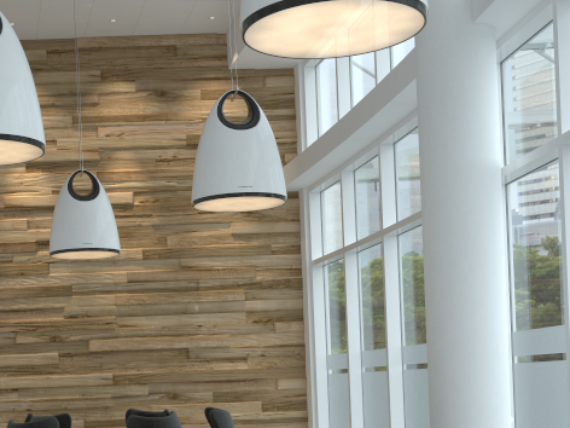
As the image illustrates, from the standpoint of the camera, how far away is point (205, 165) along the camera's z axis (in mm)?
9792

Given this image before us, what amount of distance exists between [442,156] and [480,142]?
0.31m

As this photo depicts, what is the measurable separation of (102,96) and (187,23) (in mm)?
1649

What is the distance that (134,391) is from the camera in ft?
51.5

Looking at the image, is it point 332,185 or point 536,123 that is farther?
point 332,185

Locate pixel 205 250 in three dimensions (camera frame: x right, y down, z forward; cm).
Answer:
(-118, 54, 1615)

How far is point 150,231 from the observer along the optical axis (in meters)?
16.1

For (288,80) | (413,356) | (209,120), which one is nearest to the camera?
(209,120)

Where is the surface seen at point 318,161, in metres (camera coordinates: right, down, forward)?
(0.42, -0.67, 14.43)

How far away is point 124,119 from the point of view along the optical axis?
16295 millimetres

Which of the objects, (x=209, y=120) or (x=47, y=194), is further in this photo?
(x=47, y=194)

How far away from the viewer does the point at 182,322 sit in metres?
16.0

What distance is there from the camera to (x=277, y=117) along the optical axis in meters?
16.6

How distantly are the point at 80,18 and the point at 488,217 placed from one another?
27.8 ft

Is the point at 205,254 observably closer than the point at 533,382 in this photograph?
No

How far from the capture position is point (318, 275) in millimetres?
16061

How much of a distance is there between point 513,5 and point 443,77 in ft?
2.46

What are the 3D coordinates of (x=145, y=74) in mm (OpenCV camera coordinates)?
(-2103, -2075, 16456)

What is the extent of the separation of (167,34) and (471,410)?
9.48m

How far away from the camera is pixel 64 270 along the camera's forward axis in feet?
52.0

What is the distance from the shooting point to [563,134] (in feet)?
27.7

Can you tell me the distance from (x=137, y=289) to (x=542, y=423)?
26.8ft

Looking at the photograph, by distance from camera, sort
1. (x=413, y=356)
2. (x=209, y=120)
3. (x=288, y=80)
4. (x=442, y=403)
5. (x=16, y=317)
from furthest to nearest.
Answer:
1. (x=288, y=80)
2. (x=16, y=317)
3. (x=413, y=356)
4. (x=209, y=120)
5. (x=442, y=403)
